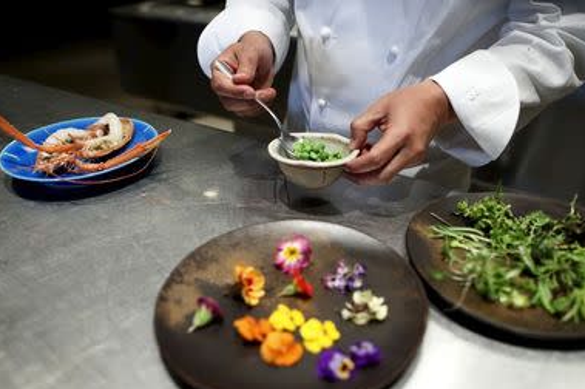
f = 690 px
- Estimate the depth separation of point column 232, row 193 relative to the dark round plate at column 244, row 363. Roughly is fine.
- 261 millimeters
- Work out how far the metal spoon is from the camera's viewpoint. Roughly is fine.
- 839 millimeters
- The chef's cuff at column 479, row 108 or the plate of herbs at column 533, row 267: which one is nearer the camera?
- the plate of herbs
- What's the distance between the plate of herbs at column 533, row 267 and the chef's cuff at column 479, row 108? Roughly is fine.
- 217 millimeters
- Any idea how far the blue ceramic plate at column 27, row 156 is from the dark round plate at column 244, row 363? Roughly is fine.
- 493 millimeters
